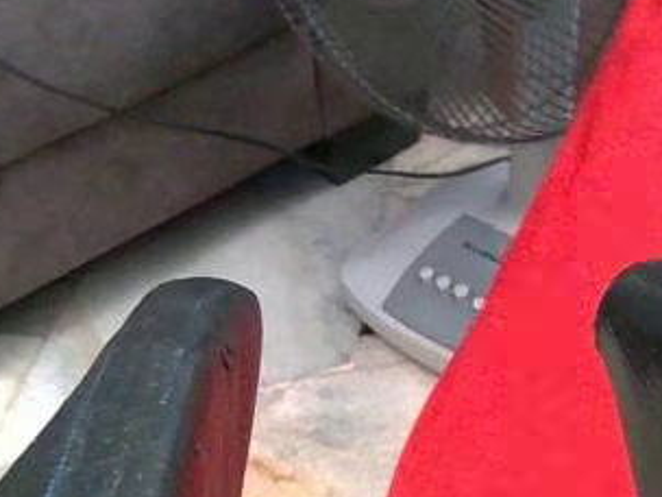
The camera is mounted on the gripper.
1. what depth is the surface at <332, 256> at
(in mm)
The surface at <332, 256> sits about 837 mm away.
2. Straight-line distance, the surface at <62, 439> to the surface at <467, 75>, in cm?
Close to 45.2 cm.
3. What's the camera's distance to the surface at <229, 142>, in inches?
It's roughly 30.0 in from the lens.
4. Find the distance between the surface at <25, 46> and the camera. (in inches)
The camera is 22.9 in from the surface at <25, 46>.
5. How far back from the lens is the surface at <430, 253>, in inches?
29.4 in or so.
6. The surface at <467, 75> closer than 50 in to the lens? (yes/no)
Yes.
